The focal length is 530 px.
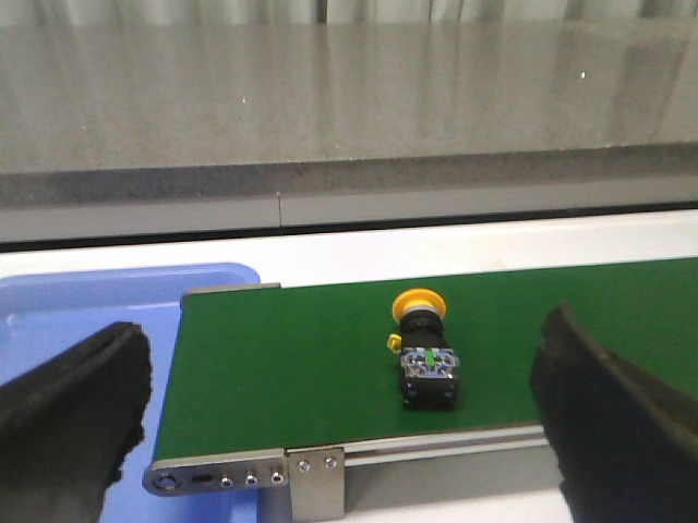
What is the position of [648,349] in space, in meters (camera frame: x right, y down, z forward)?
(0.210, 0.079, 0.380)

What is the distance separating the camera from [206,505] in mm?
354

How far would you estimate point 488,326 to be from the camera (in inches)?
15.73

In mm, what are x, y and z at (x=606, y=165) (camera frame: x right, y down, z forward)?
(293, -82, 614)

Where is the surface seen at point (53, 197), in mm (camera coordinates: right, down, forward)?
(-307, -41, 560)

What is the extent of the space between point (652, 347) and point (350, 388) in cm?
21.6

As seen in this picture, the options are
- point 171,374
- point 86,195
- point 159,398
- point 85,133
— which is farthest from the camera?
point 85,133

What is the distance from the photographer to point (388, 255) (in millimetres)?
593

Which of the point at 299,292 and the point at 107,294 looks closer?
the point at 299,292

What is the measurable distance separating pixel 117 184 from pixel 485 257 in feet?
1.313

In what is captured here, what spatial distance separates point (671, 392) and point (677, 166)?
25.78 inches

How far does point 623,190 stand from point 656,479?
0.642 meters

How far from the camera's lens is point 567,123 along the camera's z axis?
2.209ft

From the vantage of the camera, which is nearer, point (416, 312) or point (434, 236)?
point (416, 312)

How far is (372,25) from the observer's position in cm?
108.2

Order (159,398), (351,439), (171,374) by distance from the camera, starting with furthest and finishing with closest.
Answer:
(159,398) → (171,374) → (351,439)

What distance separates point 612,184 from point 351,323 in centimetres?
40.2

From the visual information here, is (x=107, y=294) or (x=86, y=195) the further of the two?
(x=86, y=195)

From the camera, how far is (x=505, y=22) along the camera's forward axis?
1.110 m

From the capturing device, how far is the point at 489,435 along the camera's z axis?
32.8 cm

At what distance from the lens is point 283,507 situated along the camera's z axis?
0.354 m

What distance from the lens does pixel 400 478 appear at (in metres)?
0.370

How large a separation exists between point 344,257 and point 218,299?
0.193 metres
